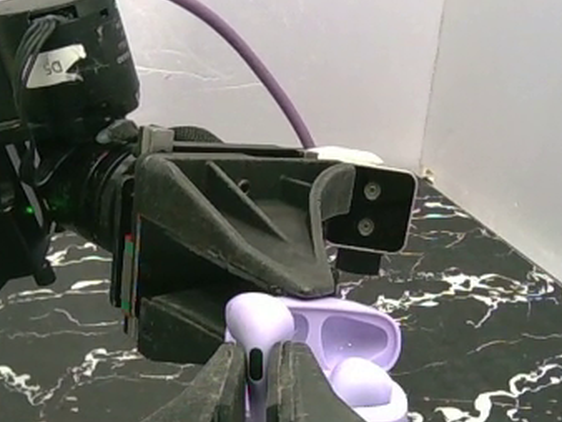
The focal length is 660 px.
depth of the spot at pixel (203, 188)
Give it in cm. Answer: 23.2
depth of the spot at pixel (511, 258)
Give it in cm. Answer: 65.0
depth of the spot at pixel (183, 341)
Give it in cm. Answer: 21.7
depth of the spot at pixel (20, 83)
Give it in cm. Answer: 27.4
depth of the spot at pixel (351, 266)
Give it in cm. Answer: 32.5
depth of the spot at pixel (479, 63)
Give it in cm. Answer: 74.3
